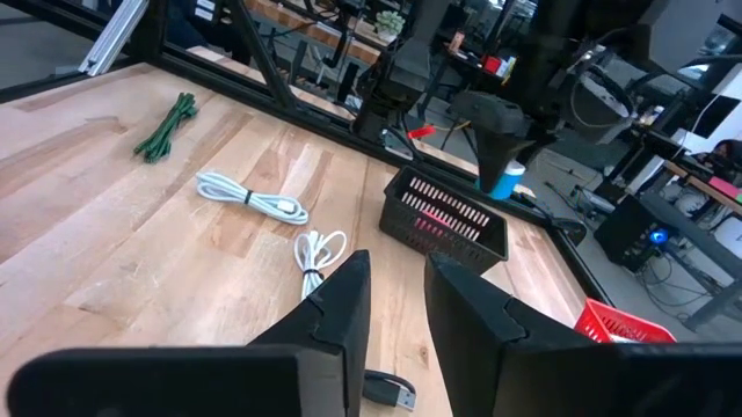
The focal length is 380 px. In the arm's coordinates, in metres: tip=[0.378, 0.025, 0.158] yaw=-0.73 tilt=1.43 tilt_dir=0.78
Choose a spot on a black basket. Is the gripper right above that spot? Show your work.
Black basket: pixel (434, 219)
Where the gripper would land: below the image
Error right in the image: about 0.111 m
Error up in the image: about 0.274 m
Image right, in the arm's axes = (cos(yaw), sin(yaw)) = (cos(-0.73), sin(-0.73)) = (0.745, -0.667)
Image up, in the arm's axes = (-sin(yaw), cos(yaw)) = (0.667, 0.745)
Move = error right * image right + error up * image up = 0.111 * (0.745, -0.667) + 0.274 * (0.667, 0.745) = (0.265, 0.130) m
New position = tip + move = (0.378, 0.025) + (0.265, 0.130) = (0.643, 0.155) m
Distance to move = sqrt(0.265^2 + 0.130^2) = 0.295 m
Lined up (within 0.02 m)? 0.295 >= 0.02, so no
